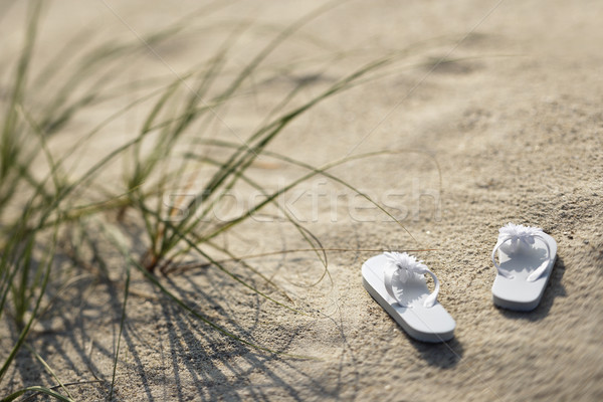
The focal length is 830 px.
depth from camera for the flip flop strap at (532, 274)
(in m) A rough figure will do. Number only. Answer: 1.5
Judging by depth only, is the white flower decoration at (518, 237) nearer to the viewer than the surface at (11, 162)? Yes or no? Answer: Yes.
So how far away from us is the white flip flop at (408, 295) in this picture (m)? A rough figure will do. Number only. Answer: 1.5
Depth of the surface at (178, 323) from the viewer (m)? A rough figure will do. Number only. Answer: 1.6
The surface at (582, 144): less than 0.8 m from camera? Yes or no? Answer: No.
